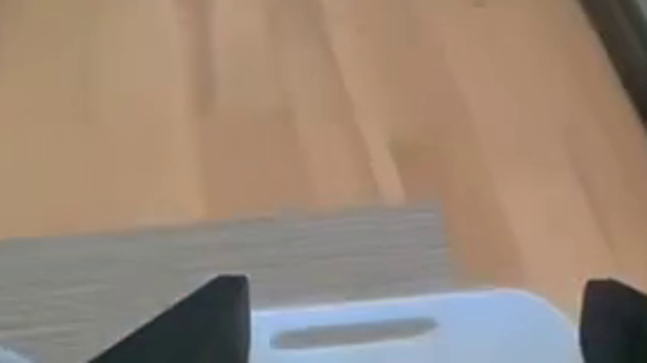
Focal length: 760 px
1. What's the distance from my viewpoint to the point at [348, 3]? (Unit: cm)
43.3 centimetres
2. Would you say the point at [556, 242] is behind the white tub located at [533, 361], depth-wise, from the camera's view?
yes
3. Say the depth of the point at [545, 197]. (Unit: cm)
37.4 centimetres
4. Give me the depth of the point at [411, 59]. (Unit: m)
0.415 metres
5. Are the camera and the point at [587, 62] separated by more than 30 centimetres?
yes
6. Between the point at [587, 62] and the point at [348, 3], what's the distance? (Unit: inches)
5.5 inches
